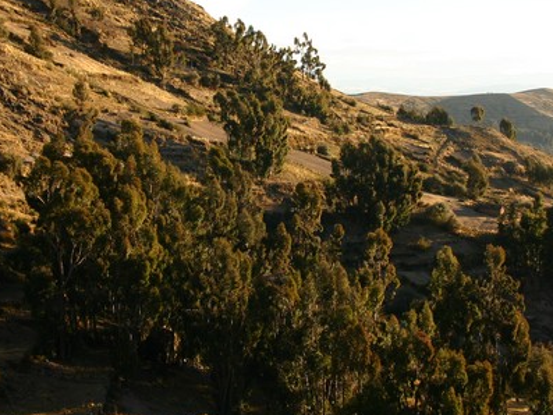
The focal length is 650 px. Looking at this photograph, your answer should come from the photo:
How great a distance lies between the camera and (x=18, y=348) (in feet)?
130

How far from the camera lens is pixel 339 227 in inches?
2382

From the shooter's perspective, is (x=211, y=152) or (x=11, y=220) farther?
(x=211, y=152)

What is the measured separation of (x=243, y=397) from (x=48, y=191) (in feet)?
59.6

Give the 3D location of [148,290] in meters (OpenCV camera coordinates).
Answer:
(-7.82, 4.97, 40.02)

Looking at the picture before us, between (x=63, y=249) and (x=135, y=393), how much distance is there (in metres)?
9.66

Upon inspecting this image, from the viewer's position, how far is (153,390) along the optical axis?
4134 centimetres

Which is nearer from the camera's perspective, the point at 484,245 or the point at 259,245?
the point at 259,245

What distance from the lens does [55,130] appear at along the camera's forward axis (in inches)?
2835

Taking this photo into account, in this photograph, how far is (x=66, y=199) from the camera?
38.8 metres

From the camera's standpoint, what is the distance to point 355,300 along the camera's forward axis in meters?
38.5

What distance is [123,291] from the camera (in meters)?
40.2

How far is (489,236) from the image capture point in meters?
79.9

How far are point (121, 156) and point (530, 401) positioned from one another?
34.0m

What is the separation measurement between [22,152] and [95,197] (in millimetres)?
27450

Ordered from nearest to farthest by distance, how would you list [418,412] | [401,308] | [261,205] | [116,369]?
[418,412] < [116,369] < [401,308] < [261,205]

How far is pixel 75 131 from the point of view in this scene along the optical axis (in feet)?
245

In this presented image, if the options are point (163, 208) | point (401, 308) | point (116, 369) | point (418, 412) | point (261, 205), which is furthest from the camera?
point (261, 205)

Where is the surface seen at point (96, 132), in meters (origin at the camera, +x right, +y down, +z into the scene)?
(-21.59, -8.99, 77.07)

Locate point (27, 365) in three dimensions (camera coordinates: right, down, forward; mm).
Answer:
(-14276, 8962, 37881)

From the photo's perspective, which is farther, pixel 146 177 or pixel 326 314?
pixel 146 177

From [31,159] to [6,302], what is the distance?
2243 centimetres

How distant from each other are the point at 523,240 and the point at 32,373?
176ft
